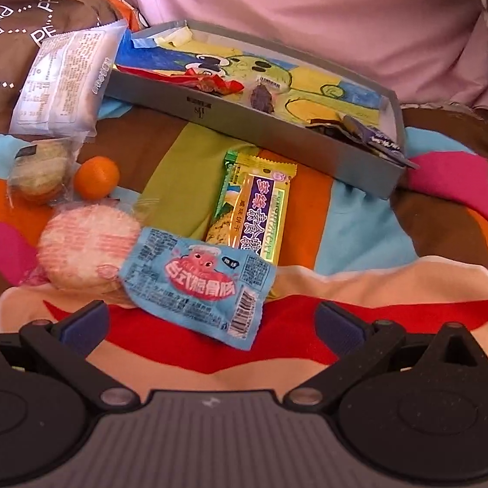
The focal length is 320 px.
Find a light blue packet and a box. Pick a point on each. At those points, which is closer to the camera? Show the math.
Light blue packet: pixel (208, 289), depth: about 18.7 cm
Box: pixel (350, 164), depth: about 23.6 cm
Compare the depths: 18.7 < 23.6
Closer to the camera: light blue packet
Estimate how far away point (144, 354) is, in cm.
16.1
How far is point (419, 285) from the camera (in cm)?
16.8
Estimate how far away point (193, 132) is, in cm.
27.6
